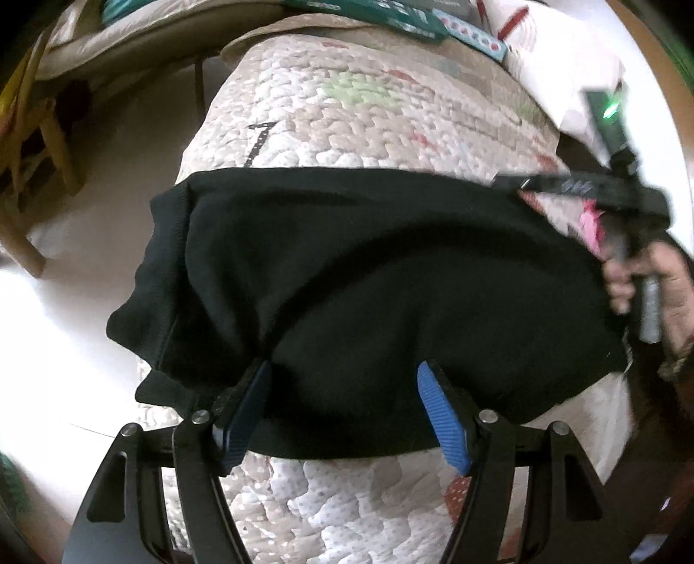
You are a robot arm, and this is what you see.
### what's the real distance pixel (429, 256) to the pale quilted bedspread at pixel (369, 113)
approximately 16.7 cm

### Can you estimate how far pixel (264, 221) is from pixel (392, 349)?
approximately 9.0 cm

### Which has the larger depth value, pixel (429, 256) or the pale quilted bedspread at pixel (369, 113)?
the pale quilted bedspread at pixel (369, 113)

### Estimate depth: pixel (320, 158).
approximately 17.3 cm

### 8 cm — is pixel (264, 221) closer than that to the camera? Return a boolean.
false

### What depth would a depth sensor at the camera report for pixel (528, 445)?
approximately 5.9 cm

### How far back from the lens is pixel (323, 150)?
approximately 17.7 cm

